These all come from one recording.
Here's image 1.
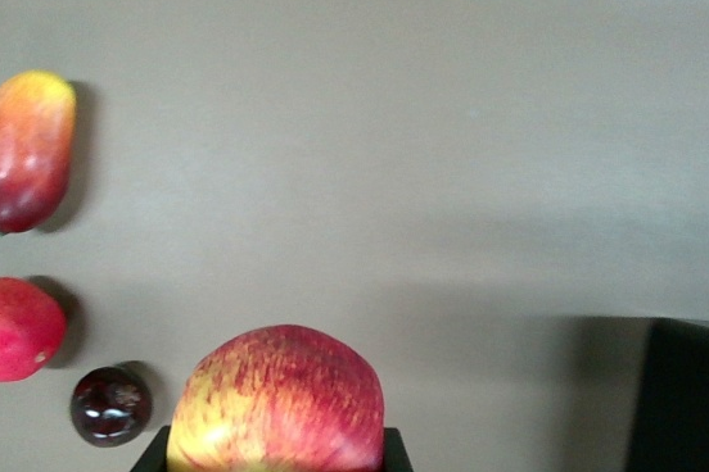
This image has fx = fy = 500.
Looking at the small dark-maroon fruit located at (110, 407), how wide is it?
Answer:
The small dark-maroon fruit located at (110, 407): about 58 millimeters.
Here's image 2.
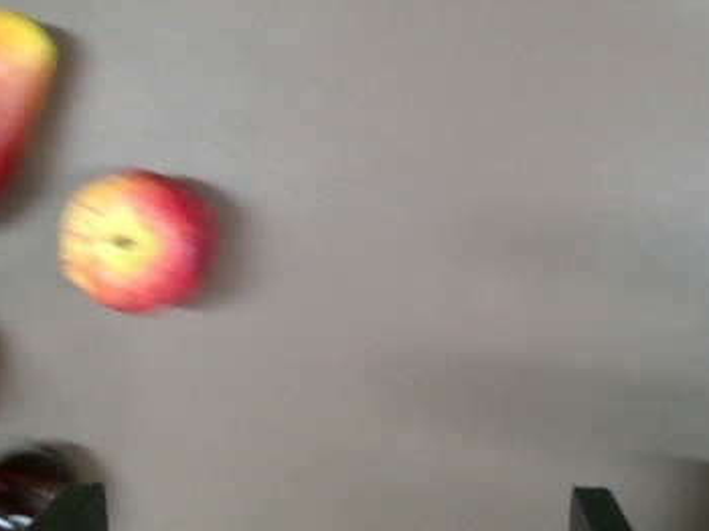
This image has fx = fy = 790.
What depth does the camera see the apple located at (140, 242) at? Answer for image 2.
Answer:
That's 362 millimeters.
